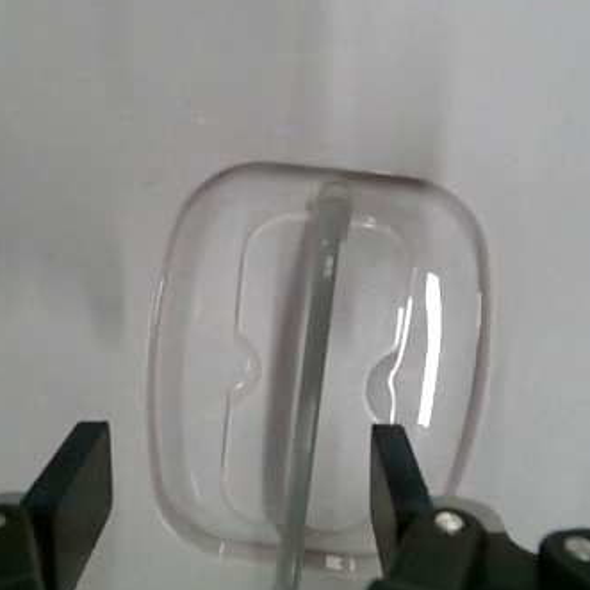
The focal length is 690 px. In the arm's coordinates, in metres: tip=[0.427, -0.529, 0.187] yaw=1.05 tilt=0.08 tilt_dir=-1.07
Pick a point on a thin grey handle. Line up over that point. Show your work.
Thin grey handle: at (334, 200)
Going straight down, the gripper lands at: (252, 407)
Error right in the image ~ 0.025 m
Error up in the image ~ 0.061 m
Image right, in the arm's axes = (cos(yaw), sin(yaw)) = (cos(1.05), sin(1.05)) = (0.498, 0.867)
Image up, in the arm's axes = (-sin(yaw), cos(yaw)) = (-0.867, 0.498)
Move = error right * image right + error up * image up = 0.025 * (0.498, 0.867) + 0.061 * (-0.867, 0.498) = (-0.040, 0.052) m
Target = tip + move = (0.427, -0.529) + (-0.040, 0.052) = (0.387, -0.477) m
Distance to move = sqrt((-0.040)**2 + 0.052**2) = 0.066 m
Lined up to begin with (within 0.02 m)? 0.066 >= 0.02, so no
